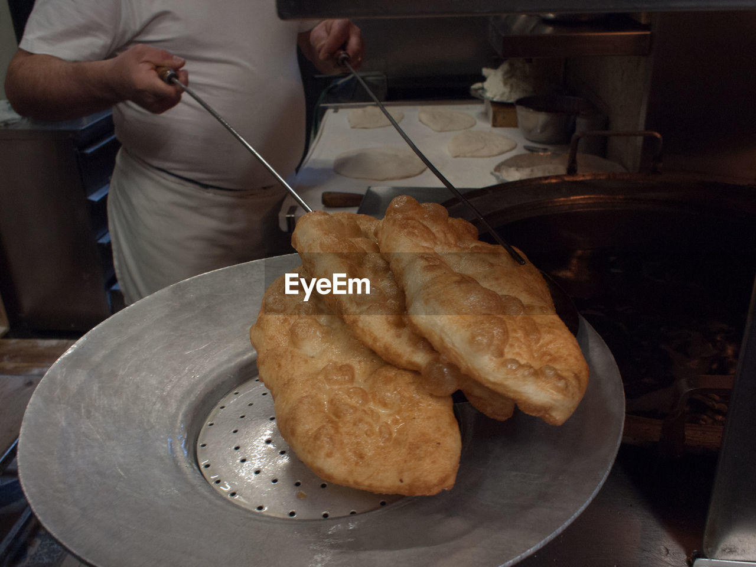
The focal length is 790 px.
| the golden fried flatbread at column 482, row 309 observed depth | 0.70 m. |
| the white cloth at column 184, row 227 to the golden fried flatbread at column 482, row 309 dist | 1.28 m. |
| larger camera distance point column 45, row 285 or the white cloth at column 184, row 227 | Point column 45, row 285. |
| point column 100, row 365-to-flattened dough round at column 378, row 163 depth gap | 1.18 m. |
| the flattened dough round at column 378, row 163 ↔ point column 45, row 285 distance | 1.38 m. |
| point column 622, row 270 depth | 1.37 m. |
| point column 712, row 296 camera distance | 1.31 m. |
| measured distance point column 712, row 296 to point column 622, row 270 | 0.15 m. |
